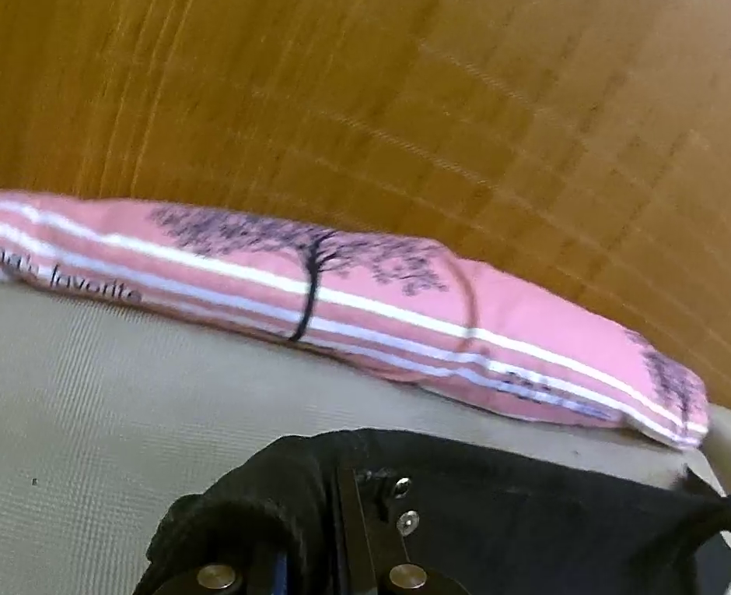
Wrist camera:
Prompt: What's the spatial distance between the point at (327, 204) and the point at (201, 444)? Measure in centimeters. No need to be exact. Tell me briefly.
Response: Estimated: 31 centimeters.

Prompt: Is the point at (327, 204) nearer to the camera than the point at (286, 413), or the other way round? Tell me briefly.
Response: The point at (286, 413) sits closer.

Prompt: How far into the scene is the point at (459, 279), counting from the camera? Measure in centimeters. No need to be exact. Tell me briefly.
Response: 42 centimeters from the camera.

Prompt: Camera distance of the point at (428, 96)? Measure in centimeters. No need to be exact. Tell me briefly.
Response: Maybe 46 centimeters.

